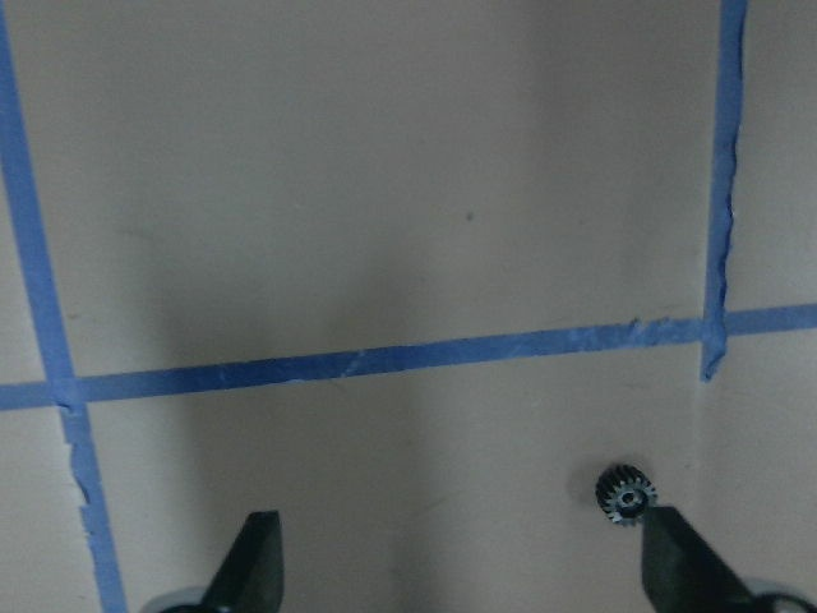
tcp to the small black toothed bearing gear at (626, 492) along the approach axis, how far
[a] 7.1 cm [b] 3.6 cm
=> a
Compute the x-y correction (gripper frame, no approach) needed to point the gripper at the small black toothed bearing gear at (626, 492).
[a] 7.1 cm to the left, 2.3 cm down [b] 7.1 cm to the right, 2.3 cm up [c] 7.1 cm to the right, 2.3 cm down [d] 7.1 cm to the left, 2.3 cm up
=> c
